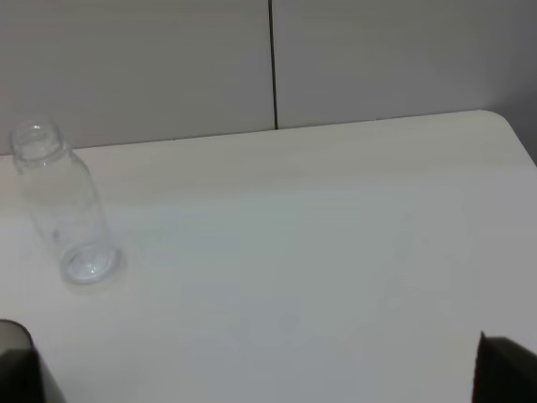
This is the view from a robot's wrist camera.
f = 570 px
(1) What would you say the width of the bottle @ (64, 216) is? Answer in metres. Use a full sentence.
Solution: The bottle @ (64, 216) is roughly 0.061 metres across.
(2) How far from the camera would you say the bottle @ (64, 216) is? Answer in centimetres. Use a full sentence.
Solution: The estimated depth of the bottle @ (64, 216) from the camera is 51.0 centimetres.
